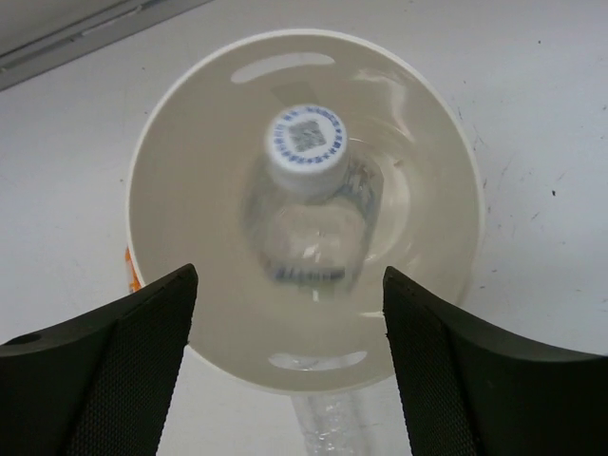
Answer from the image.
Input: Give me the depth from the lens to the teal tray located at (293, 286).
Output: Teal tray not found
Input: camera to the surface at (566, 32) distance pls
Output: 0.365 m
